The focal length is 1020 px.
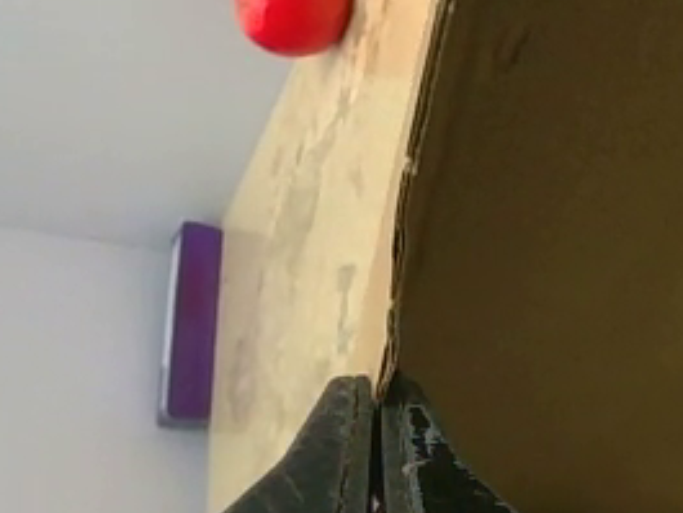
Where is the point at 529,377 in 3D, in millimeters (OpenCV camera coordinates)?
(32, 21, 171)

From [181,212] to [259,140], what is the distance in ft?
0.452

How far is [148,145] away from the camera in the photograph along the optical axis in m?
0.893

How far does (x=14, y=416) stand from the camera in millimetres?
900

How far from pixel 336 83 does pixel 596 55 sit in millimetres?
563

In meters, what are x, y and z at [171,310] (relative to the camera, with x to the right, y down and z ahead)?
(-0.156, 0.050, 0.941)

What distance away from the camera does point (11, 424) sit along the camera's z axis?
35.25 inches

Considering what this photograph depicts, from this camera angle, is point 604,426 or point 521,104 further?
point 604,426

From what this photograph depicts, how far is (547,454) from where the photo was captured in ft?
0.605

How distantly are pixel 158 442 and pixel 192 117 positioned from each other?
0.298m

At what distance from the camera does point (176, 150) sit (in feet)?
2.955

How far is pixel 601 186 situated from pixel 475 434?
5.3 cm

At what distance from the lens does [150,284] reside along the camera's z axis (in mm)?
1011

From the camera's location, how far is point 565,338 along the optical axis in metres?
0.166

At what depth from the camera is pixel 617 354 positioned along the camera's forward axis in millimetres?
171

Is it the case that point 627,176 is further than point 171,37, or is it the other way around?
point 171,37

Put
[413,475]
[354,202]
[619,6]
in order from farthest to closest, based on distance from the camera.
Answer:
1. [354,202]
2. [619,6]
3. [413,475]

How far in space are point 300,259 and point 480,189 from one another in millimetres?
572

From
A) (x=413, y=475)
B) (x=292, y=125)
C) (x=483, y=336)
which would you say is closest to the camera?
(x=413, y=475)

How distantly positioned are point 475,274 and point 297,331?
53.9 centimetres

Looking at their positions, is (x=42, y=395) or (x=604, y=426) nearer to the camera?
(x=604, y=426)

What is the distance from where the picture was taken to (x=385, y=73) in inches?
23.49

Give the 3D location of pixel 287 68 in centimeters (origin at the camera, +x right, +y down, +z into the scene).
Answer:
(-4.2, -14.9, 81.4)
